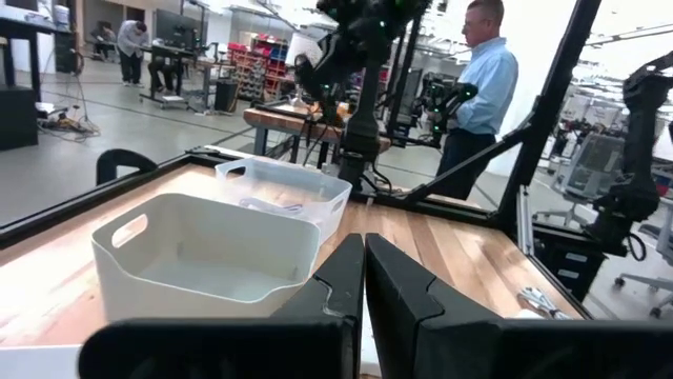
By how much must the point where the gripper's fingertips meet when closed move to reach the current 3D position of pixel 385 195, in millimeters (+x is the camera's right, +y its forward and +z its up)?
(94, 653, 13)

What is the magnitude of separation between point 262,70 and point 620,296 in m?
4.39

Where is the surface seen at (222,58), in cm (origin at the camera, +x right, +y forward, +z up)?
(-154.9, 451.3, 178.3)

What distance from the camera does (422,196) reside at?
0.77 m

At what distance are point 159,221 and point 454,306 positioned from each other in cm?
39.8

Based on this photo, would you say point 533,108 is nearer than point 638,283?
Yes

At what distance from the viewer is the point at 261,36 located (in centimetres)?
439.9

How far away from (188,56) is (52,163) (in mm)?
2428

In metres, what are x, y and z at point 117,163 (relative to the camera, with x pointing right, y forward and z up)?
(-0.400, 0.611, 0.052)

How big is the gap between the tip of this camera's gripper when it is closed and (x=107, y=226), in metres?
0.29

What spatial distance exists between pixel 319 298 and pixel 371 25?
0.52m

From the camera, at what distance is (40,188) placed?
2.19 m

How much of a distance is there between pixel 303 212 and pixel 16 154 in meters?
3.29

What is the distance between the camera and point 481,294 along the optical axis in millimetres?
481

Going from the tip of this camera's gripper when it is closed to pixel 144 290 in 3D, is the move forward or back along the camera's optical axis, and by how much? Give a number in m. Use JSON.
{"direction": "forward", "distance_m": 0.180}

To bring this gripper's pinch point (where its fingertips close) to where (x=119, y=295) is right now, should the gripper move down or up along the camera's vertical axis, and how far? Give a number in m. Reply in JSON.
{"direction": "down", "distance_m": 0.071}

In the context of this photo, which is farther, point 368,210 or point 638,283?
point 638,283

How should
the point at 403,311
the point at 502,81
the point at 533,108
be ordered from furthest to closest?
1. the point at 502,81
2. the point at 533,108
3. the point at 403,311

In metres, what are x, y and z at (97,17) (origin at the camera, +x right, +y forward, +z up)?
(-3.179, 4.432, 2.302)

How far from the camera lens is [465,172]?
0.75m

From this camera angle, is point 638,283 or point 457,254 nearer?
point 457,254

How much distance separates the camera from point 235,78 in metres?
4.58

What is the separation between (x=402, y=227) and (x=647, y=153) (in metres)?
0.53

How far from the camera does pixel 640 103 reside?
2.222ft

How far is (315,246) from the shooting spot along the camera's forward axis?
371mm

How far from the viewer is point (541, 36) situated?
3.34 m

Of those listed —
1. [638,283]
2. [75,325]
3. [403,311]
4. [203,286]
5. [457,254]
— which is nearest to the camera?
[403,311]
